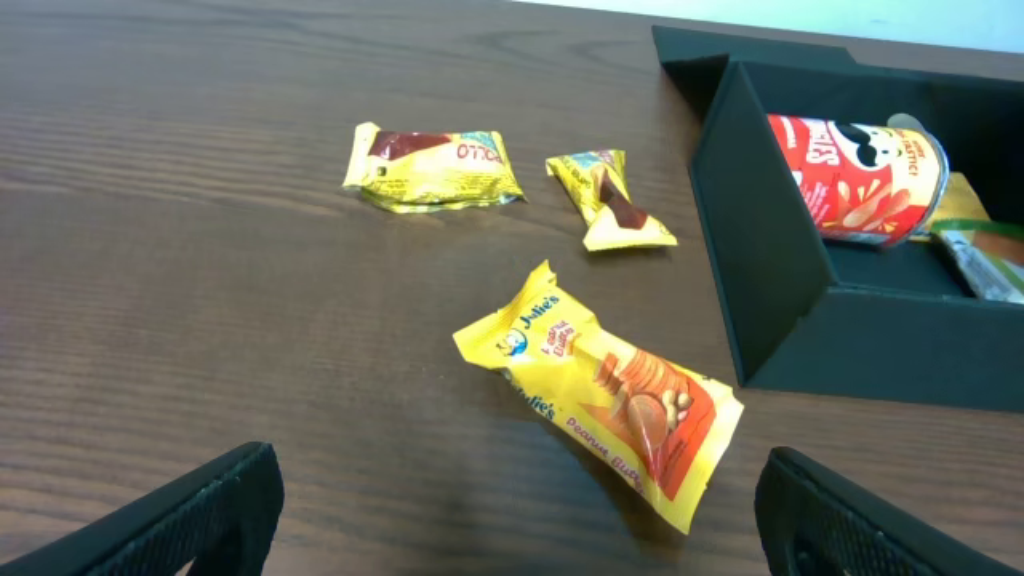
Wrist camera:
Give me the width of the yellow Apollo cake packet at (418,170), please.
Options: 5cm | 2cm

5cm

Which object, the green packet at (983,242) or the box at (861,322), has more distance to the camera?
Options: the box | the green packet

the green packet

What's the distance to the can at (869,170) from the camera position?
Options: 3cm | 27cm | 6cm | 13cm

27cm

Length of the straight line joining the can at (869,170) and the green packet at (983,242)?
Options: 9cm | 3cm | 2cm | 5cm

9cm

